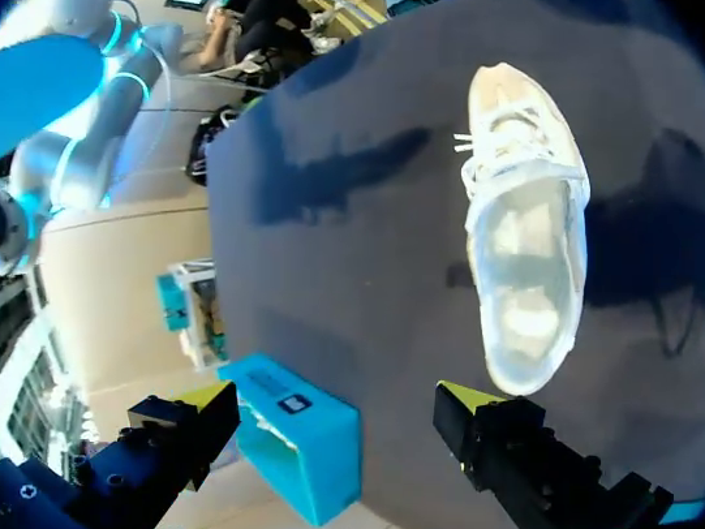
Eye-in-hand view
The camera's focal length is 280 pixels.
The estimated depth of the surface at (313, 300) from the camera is 49.7cm.
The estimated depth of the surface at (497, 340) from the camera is 18.8cm.
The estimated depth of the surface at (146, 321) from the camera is 183.5cm.
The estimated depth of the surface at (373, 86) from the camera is 33.5cm.
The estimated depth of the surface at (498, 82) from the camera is 17.4cm.
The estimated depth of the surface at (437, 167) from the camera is 29.9cm.
